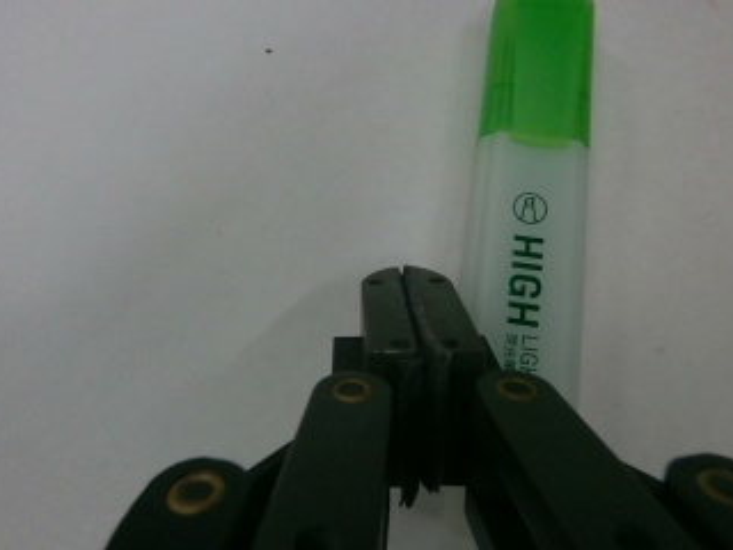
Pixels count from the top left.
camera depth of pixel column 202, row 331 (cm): 12.1
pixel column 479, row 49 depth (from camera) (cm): 13.7
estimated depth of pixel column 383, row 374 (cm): 7.7
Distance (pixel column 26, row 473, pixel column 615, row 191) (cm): 16.1
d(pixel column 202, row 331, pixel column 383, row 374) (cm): 6.1
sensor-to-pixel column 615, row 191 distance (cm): 13.2
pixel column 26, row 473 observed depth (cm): 11.4
